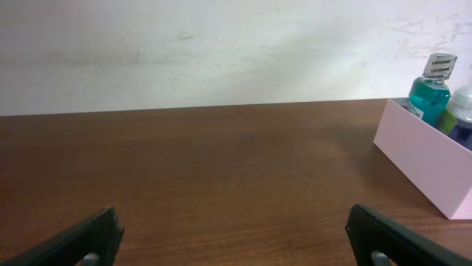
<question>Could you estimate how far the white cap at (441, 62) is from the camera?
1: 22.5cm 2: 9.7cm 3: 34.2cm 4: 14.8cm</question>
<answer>3: 34.2cm</answer>
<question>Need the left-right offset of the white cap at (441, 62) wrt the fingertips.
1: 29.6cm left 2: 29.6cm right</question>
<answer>2: 29.6cm right</answer>
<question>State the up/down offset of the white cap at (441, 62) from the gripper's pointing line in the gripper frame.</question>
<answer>1.4cm up</answer>
